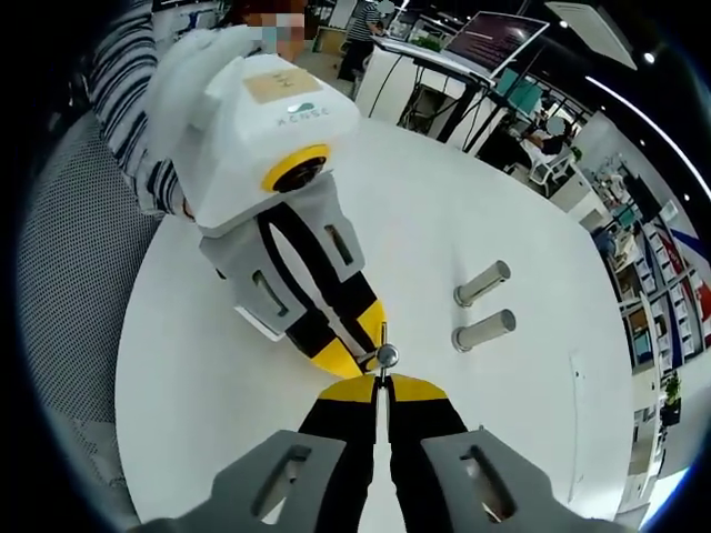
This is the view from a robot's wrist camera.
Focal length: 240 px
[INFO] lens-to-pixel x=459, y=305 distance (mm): 230
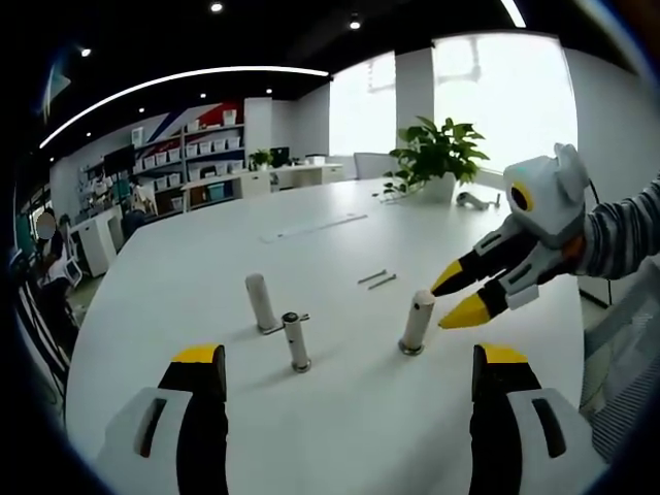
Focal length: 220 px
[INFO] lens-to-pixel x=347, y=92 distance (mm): 3354
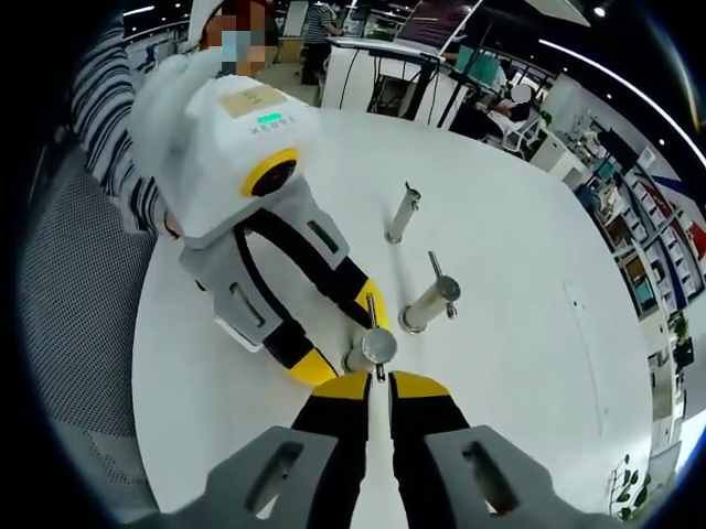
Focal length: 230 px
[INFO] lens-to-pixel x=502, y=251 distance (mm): 281
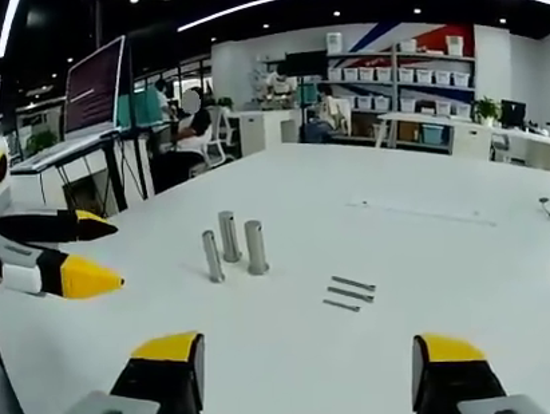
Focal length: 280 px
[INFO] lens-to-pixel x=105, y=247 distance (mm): 416
